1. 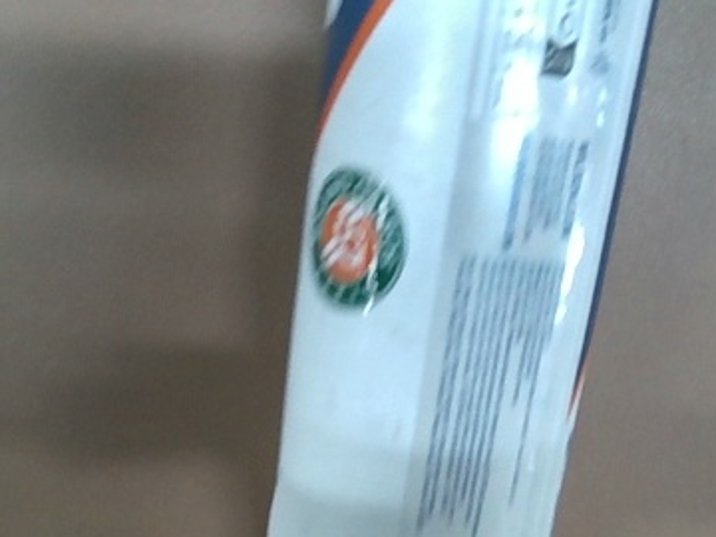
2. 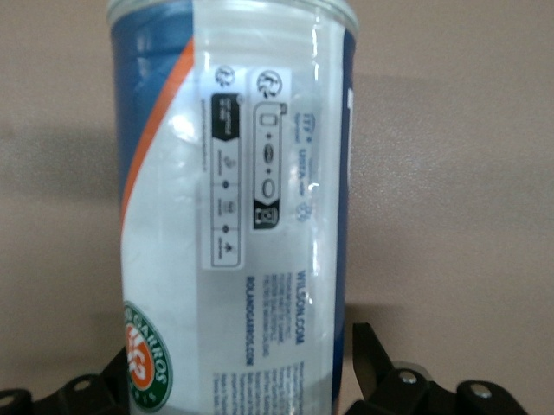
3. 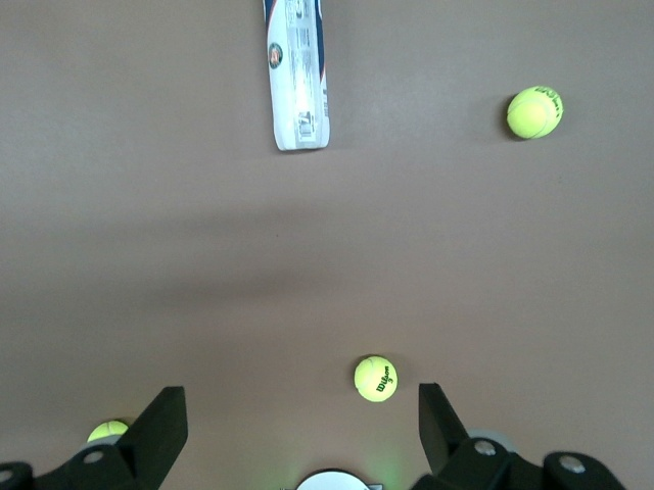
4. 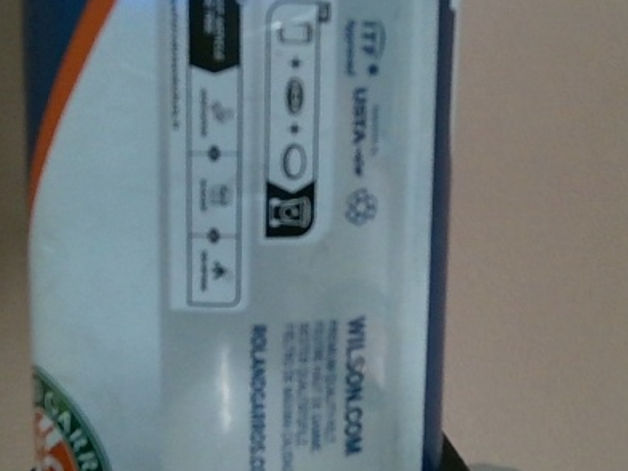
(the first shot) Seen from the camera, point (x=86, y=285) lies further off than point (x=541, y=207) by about 8 centimeters.
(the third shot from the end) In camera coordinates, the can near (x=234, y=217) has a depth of 8 centimeters.
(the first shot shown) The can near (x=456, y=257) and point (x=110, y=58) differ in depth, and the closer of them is the can near (x=456, y=257).
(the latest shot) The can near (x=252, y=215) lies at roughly 8 centimeters from the camera.
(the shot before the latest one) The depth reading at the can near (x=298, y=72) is 48 centimeters.
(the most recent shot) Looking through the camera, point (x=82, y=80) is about 8 centimeters away.
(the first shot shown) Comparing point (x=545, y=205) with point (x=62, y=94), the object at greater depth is point (x=62, y=94).
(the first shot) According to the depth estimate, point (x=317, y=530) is 17 centimeters from the camera.
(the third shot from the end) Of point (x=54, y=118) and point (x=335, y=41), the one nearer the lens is point (x=335, y=41).
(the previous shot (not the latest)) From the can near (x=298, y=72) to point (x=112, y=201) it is 35 centimeters.
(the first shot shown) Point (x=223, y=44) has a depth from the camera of 22 centimeters.
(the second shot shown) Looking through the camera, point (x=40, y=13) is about 14 centimeters away.
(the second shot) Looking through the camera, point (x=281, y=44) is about 8 centimeters away.
